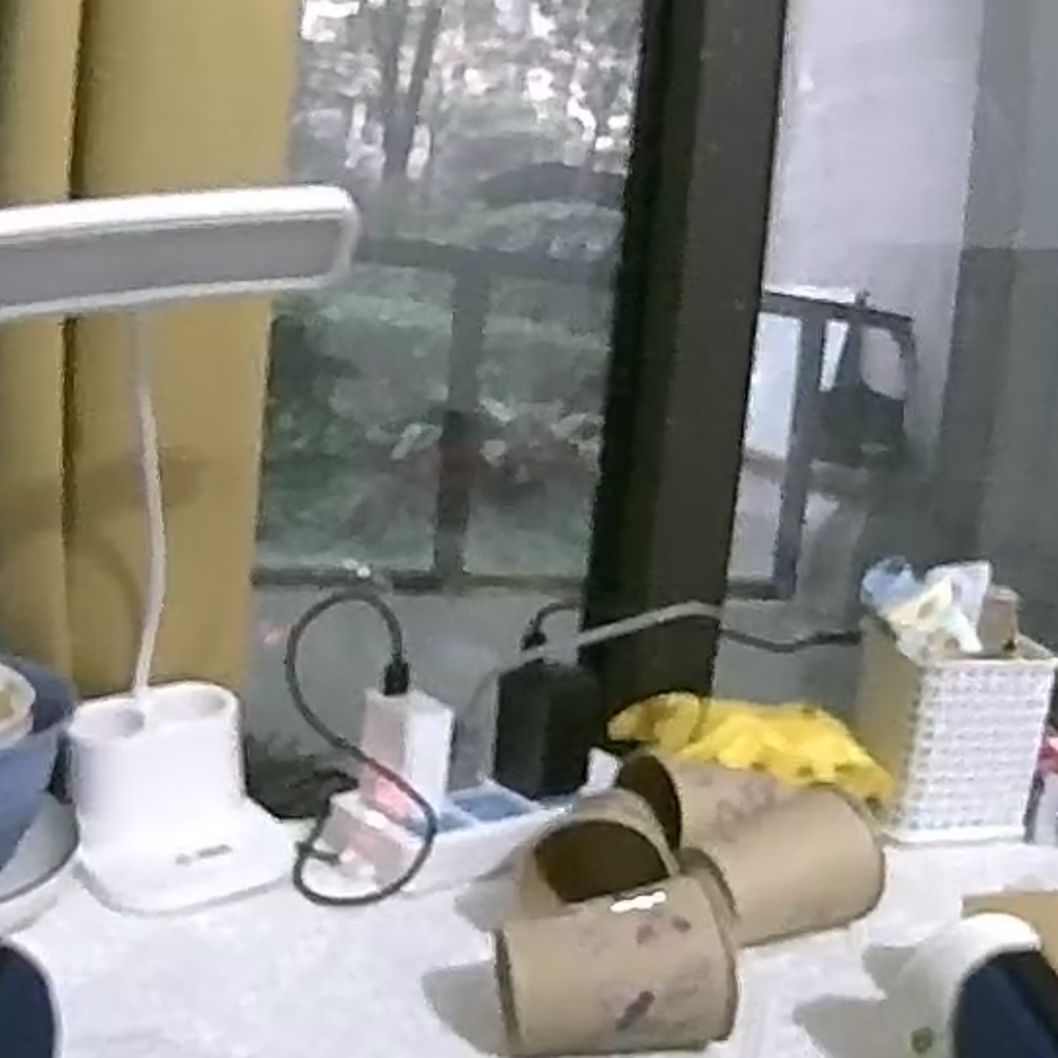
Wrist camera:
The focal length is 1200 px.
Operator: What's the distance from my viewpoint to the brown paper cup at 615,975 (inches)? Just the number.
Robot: 17.0
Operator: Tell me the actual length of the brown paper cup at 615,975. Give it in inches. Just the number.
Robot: 3.5
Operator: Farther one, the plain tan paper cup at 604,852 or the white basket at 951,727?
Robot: white basket
